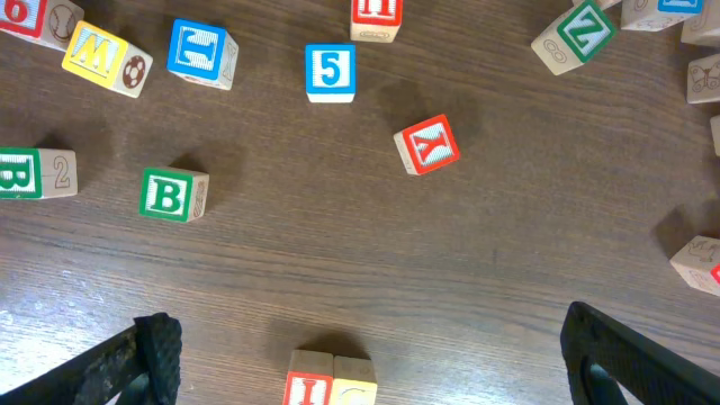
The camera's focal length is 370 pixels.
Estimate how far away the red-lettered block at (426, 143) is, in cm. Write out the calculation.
True size: about 3.0 cm
Opposite edges: (418, 123), (436, 168)
Apparent size = sqrt((436 - 418)^2 + (168 - 123)^2) = 48 px
Depth = focal length * true size / apparent size = 370 * 3.0 / 48 = 23.1 cm
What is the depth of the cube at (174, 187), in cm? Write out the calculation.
True size: about 3.2 cm
Opposite edges: (170, 220), (177, 169)
Apparent size = sqrt((177 - 170)^2 + (220 - 169)^2) = 51 px
Depth = focal length * true size / apparent size = 370 * 3.2 / 51 = 23.2 cm
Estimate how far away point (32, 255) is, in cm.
25.0
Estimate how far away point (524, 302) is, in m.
0.277
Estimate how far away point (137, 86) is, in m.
0.237
